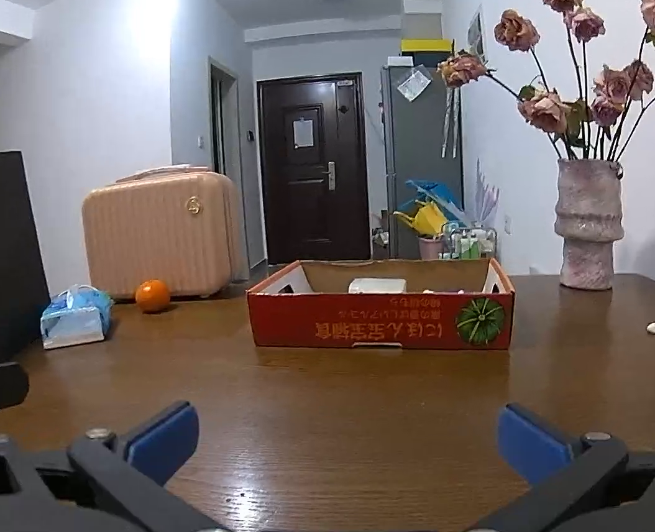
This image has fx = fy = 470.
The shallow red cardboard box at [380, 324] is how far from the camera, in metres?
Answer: The shallow red cardboard box at [380, 324] sits about 0.551m away.
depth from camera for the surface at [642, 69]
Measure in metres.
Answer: The depth is 0.601m.
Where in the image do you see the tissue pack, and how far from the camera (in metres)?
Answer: [76, 318], 0.631m
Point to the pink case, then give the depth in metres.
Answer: [163, 234], 0.842m
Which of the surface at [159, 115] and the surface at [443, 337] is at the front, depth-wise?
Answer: The surface at [443, 337] is in front.
